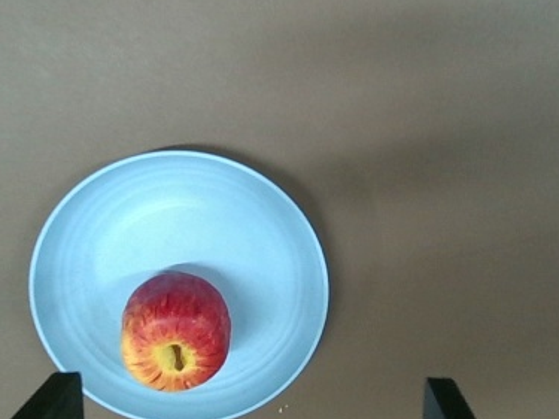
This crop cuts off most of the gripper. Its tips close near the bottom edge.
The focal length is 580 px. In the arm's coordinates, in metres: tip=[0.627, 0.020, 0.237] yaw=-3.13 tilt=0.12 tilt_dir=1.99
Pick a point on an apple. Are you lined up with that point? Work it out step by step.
Apple: pixel (175, 324)
Going straight down, the gripper lands at: (259, 217)
Gap right in the image ≈ -0.053 m
Gap up in the image ≈ -0.052 m
Image right, in the arm's axes = (cos(yaw), sin(yaw)) = (cos(-3.13), sin(-3.13)) = (-1.000, -0.012)
Image up, in the arm's axes = (-sin(yaw), cos(yaw)) = (0.012, -1.000)
Move = gap right × image right + gap up × image up = -0.053 × (-1.000, -0.012) + (-0.052) × (0.012, -1.000) = (0.052, 0.053) m
Target = tip + move = (0.627, 0.020) + (0.052, 0.053) = (0.679, 0.073) m
Distance to move = √(0.052² + 0.053²) = 0.074 m
Lined up (within 0.02 m)? 0.074 ≥ 0.02, so no
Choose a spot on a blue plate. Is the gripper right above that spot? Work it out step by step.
Blue plate: pixel (194, 212)
Going straight down, the gripper lands at: (259, 217)
Gap right in the image ≈ -0.044 m
Gap up in the image ≈ 0.004 m
Image right, in the arm's axes = (cos(yaw), sin(yaw)) = (cos(-3.13), sin(-3.13)) = (-1.000, -0.012)
Image up, in the arm's axes = (-sin(yaw), cos(yaw)) = (0.012, -1.000)
Move = gap right × image right + gap up × image up = -0.044 × (-1.000, -0.012) + 0.004 × (0.012, -1.000) = (0.044, -0.003) m
Target = tip + move = (0.627, 0.020) + (0.044, -0.003) = (0.671, 0.017) m
Distance to move = √(0.044² + (-0.003)²) = 0.044 m
Lined up (within 0.02 m)? 0.044 ≥ 0.02, so no
